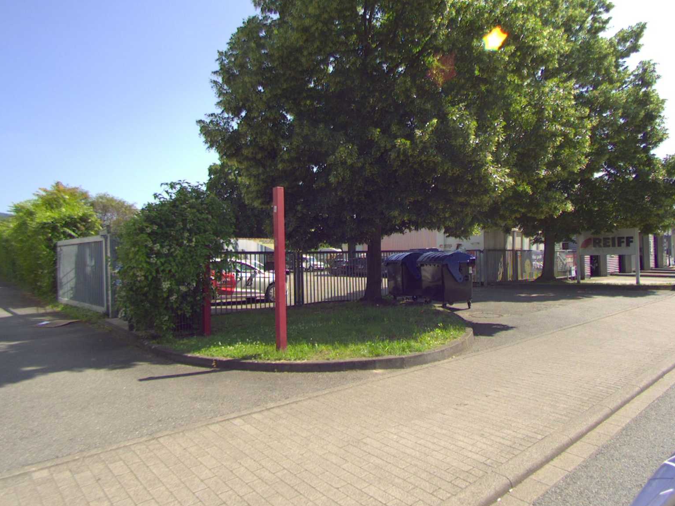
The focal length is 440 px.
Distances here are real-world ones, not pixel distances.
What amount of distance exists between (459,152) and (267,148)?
14.6ft

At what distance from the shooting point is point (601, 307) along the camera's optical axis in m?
11.1

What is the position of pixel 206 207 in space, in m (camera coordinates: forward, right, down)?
(6.99, -2.10, -0.70)

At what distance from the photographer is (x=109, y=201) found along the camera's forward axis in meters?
31.0

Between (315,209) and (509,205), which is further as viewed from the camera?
(509,205)

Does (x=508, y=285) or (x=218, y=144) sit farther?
(x=508, y=285)

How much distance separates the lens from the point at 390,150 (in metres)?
7.09

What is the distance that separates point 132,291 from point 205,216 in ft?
4.87

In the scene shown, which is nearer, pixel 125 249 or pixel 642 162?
pixel 125 249

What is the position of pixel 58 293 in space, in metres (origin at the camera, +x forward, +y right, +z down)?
(11.75, -7.60, 1.05)

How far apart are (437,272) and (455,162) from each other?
467 cm

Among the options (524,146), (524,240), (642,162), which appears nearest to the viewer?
(524,146)

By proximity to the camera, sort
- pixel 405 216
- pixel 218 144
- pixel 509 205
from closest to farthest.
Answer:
pixel 405 216
pixel 218 144
pixel 509 205

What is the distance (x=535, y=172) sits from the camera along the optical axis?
8688 mm

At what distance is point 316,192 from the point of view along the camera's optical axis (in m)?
9.33

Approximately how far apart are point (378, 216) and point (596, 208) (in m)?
13.2

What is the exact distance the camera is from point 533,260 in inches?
862

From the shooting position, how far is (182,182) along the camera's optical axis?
7010 mm

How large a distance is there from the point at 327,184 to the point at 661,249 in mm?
42713

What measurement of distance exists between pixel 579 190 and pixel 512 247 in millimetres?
4420

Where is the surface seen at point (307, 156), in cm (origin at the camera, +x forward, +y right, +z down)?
(838, -58, -179)

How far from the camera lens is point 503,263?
2016 cm

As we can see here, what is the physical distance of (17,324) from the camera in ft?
27.4
